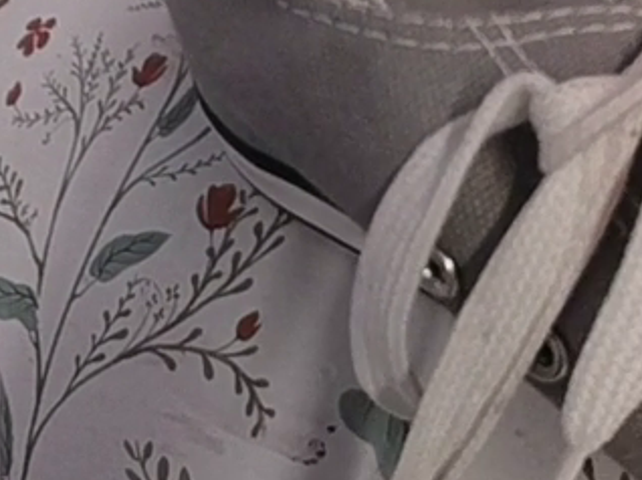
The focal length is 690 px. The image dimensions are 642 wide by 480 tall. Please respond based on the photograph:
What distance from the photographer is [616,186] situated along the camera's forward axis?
0.229 ft

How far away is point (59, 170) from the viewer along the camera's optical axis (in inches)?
7.18

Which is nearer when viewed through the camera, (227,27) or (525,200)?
(525,200)

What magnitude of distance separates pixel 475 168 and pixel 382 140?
14 millimetres

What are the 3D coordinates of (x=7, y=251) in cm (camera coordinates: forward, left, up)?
(17.9, 8.8, -0.3)

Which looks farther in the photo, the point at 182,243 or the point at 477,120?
the point at 182,243

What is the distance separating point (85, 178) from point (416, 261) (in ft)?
0.407

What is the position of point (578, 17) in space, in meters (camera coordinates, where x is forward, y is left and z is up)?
(0.078, -0.032, 0.028)

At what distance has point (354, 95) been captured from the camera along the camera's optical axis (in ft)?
0.295

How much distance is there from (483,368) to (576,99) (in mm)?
31

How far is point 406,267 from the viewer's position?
0.080 m

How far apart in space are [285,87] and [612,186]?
50 mm

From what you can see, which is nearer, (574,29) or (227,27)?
(574,29)

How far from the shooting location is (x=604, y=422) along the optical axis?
2.62 inches

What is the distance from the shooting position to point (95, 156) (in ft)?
0.586

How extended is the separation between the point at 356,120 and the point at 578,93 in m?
0.031

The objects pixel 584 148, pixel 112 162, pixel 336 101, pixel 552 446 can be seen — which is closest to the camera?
pixel 584 148

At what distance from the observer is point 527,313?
7.1cm

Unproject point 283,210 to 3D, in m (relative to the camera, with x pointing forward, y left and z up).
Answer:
(0.149, 0.008, 0.006)

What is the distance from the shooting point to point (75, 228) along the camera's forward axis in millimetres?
172

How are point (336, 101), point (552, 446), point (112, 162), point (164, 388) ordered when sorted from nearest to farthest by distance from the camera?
point (336, 101) → point (552, 446) → point (164, 388) → point (112, 162)

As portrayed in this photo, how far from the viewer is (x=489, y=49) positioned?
8.1cm

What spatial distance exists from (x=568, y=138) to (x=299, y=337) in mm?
81
